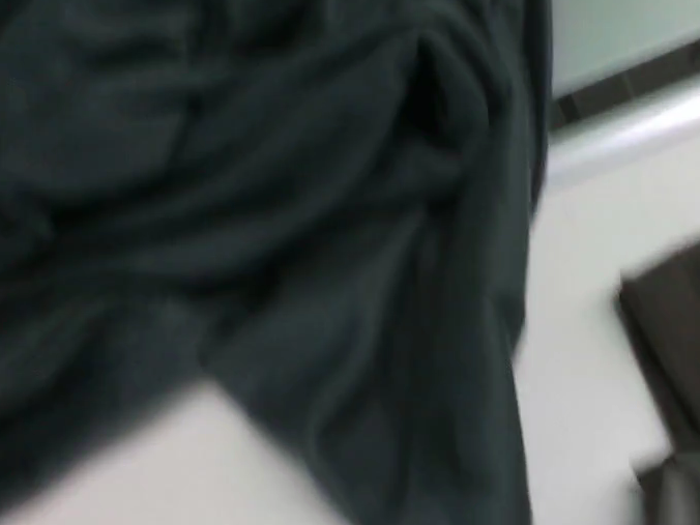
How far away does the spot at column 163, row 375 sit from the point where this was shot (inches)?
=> 8.3 inches.
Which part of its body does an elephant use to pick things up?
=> An elephant uses its trunk to pick things up.
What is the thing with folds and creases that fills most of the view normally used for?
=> It looks like a piece of clothing or other fabric, which would normally be worn or used as a covering.
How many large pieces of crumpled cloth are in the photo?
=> There appears to be one large piece of crumpled cloth.
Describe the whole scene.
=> A dark, grey-teal cloth lies crumpled over a pale surface and takes up most of the blurry view. On the right there are dark brown or grey shapes that are partly cut off, and a pale, shiny edge runs across the upper right corner.
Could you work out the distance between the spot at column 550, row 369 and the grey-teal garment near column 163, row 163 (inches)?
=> 3.4 inches.
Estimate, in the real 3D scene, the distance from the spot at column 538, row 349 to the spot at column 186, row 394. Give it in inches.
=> 3.1 inches.
